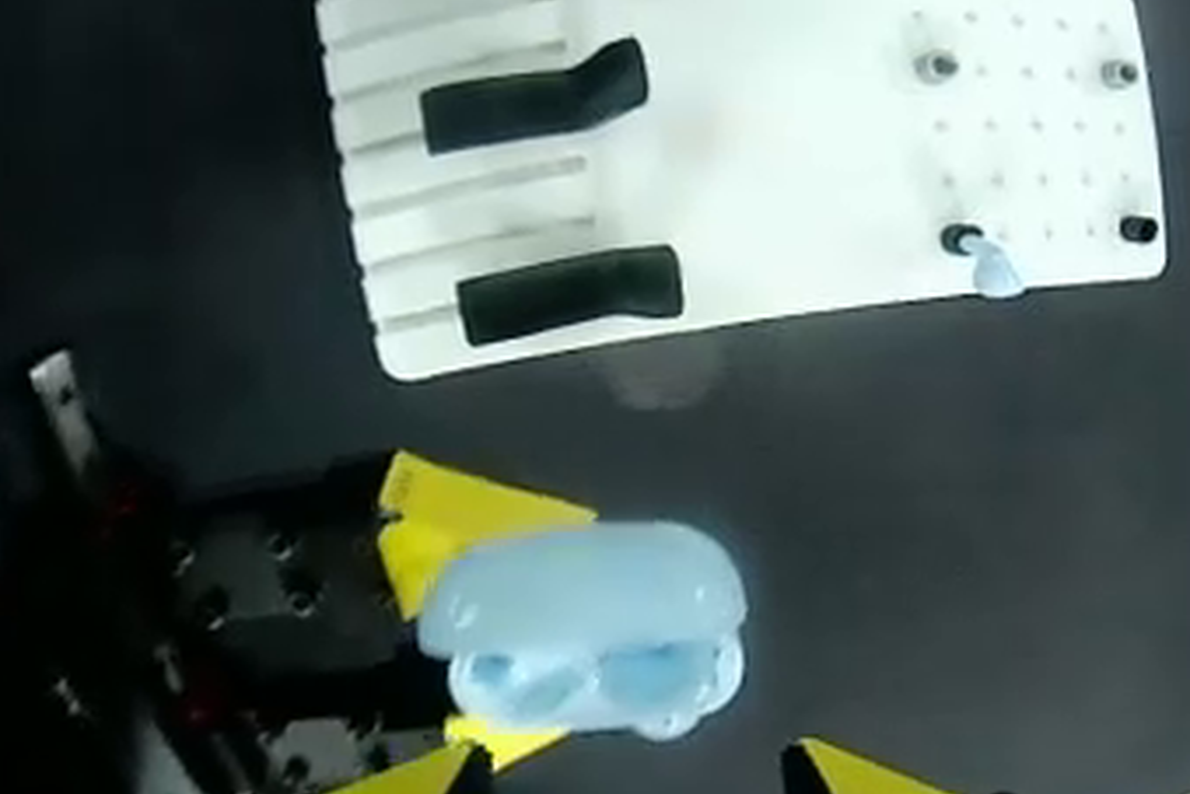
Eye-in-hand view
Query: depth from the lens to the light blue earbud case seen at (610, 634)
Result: 10.1 cm from the camera.
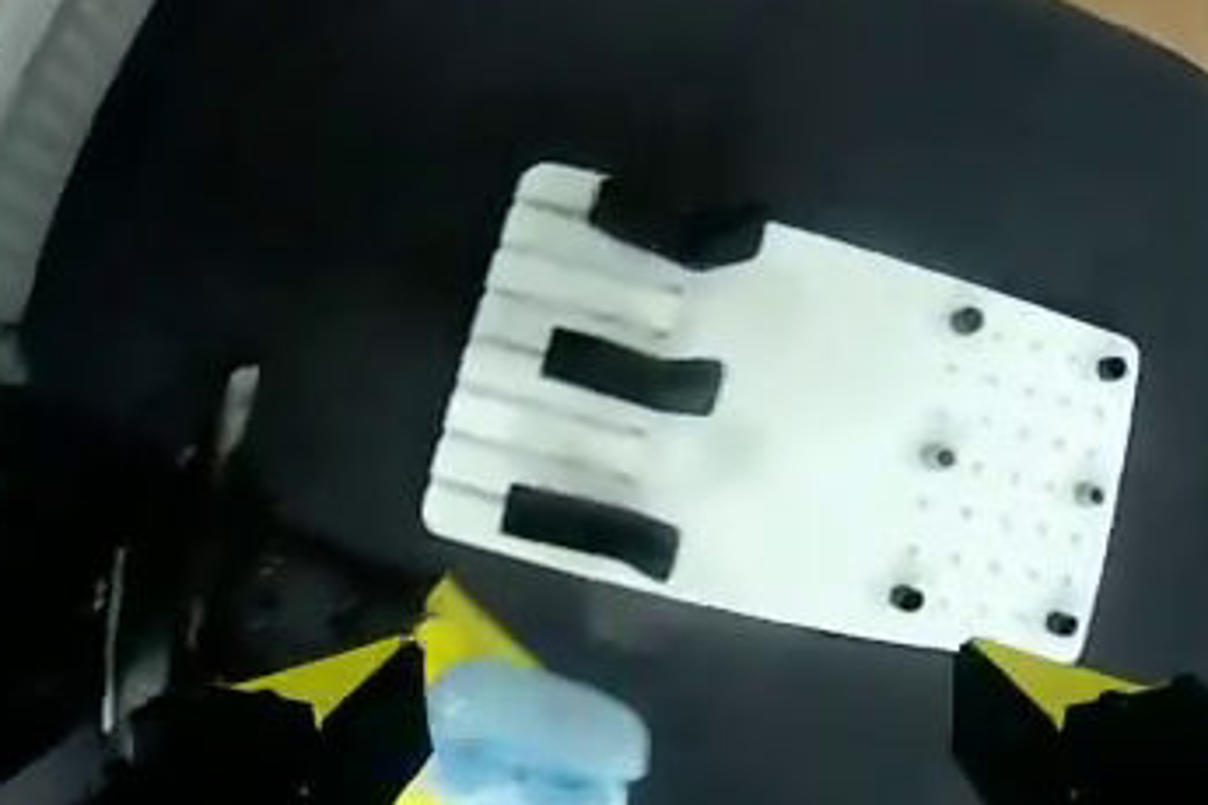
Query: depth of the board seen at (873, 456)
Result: 30.0 cm from the camera.
